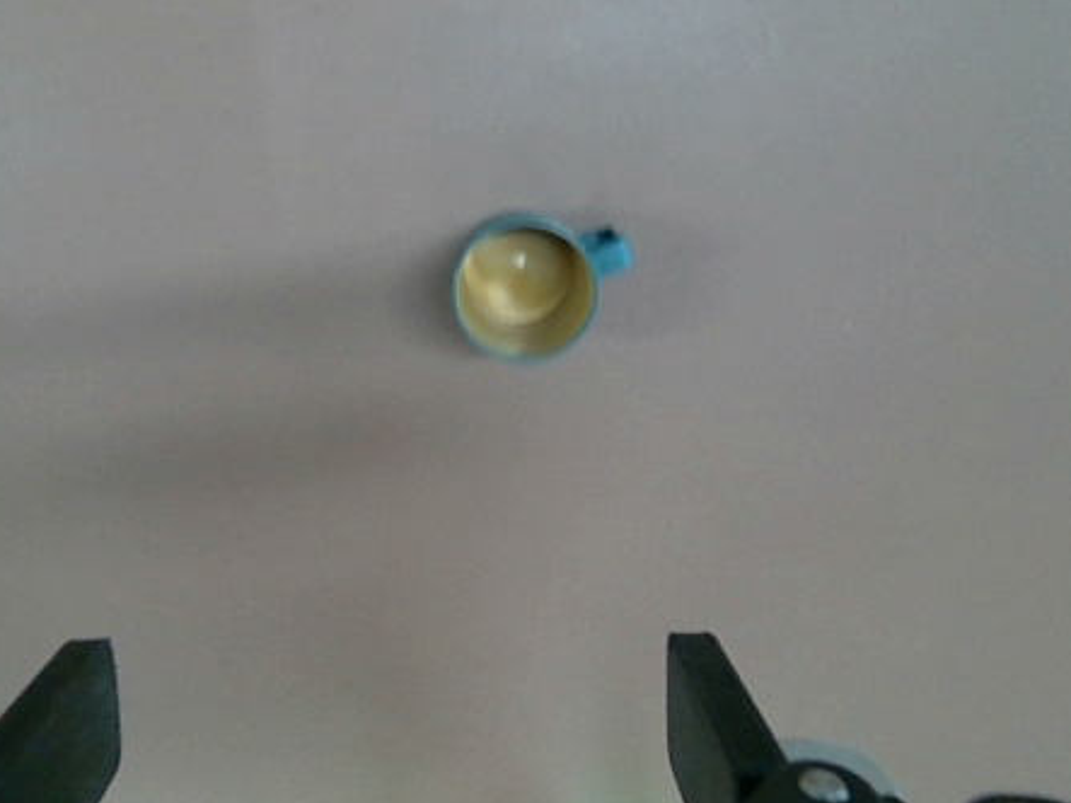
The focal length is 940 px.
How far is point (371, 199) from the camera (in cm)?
61.4
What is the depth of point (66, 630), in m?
0.681
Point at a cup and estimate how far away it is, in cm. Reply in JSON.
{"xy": [528, 272], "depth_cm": 61.5}
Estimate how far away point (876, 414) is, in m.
0.628
